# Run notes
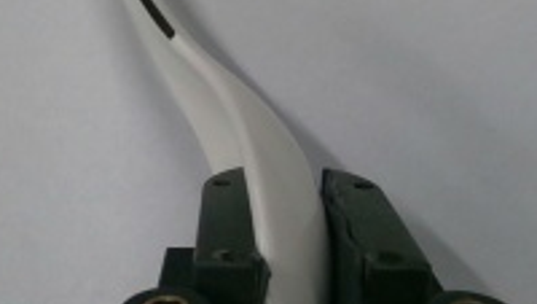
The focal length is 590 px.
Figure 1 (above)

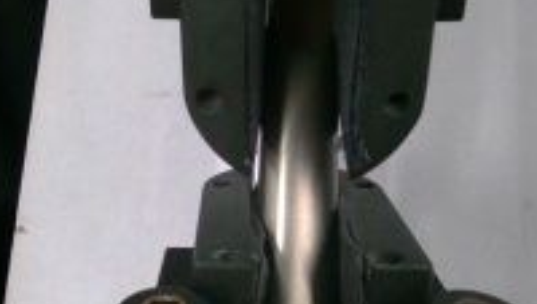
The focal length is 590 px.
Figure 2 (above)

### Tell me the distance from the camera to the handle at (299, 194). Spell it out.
Eight centimetres

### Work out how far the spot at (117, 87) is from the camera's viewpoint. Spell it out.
Fourteen centimetres

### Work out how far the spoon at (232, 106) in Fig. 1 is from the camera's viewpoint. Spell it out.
Ten centimetres

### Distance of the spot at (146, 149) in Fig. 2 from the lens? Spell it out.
Fourteen centimetres

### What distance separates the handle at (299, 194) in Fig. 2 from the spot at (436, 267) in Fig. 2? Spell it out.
Six centimetres

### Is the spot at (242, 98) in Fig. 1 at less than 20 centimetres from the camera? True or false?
True

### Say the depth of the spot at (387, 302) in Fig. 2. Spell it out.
Seven centimetres

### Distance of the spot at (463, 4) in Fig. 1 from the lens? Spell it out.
Fourteen centimetres

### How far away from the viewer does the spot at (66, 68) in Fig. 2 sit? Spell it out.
Fifteen centimetres

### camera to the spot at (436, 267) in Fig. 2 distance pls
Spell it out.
Thirteen centimetres

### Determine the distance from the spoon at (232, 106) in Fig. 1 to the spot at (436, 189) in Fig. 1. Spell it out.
Five centimetres

